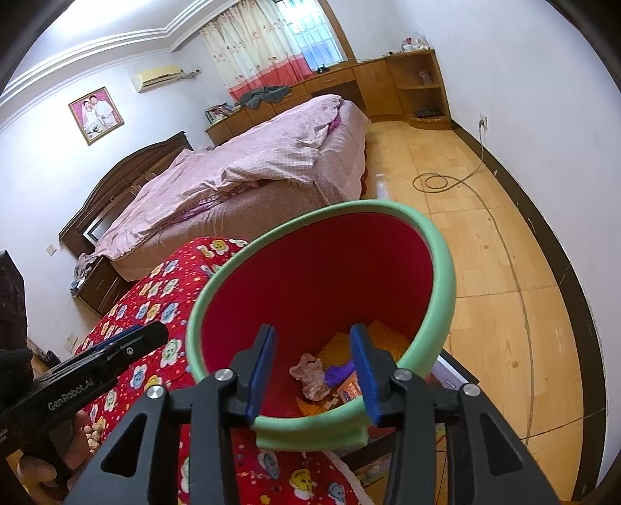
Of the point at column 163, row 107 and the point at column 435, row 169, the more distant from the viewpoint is the point at column 163, row 107.
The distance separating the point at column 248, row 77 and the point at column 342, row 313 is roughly 12 ft.
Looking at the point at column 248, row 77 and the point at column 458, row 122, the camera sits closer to the point at column 458, row 122.
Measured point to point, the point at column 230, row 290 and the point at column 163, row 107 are 11 ft apart.
